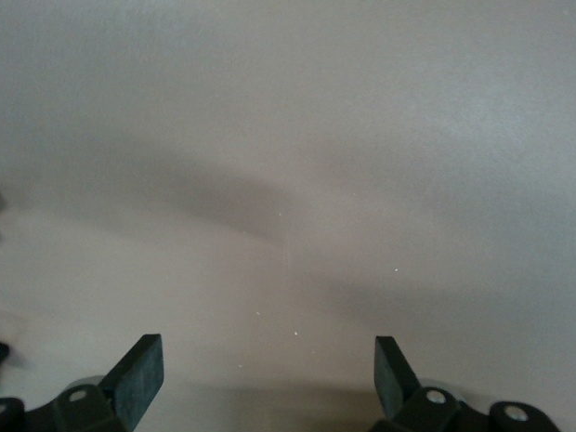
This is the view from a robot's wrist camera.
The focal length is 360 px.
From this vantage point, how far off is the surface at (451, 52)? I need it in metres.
0.22
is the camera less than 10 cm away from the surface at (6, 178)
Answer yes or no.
No
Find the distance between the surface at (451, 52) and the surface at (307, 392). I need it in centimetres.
29
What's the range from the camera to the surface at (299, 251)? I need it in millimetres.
266
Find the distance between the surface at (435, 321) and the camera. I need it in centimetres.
28
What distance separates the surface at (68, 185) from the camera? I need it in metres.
0.26
